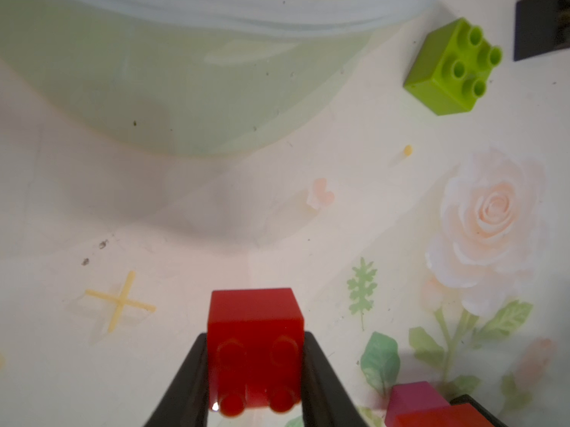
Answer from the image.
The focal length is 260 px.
### how far left right up down to get on the lime-green brick near (453, 72)
A rough figure will do.
0.10 m to the right, then 0.09 m up

### Tell me which way, left or right, the TCP should go for the black brick near (557, 22).
right

### Across and up/down, how far is the square red brick near (255, 326) from where the TCP is pointing? A rough figure will do.
0.00 m to the left, then 0.02 m up

### After going 0.04 m forward, am I still short of the lime-green brick near (453, 72)? (Y/N)
Y

### Determine if the end effector, advanced 0.3 m along its pointing direction, would still be short of the black brick near (557, 22). (Y/N)
N

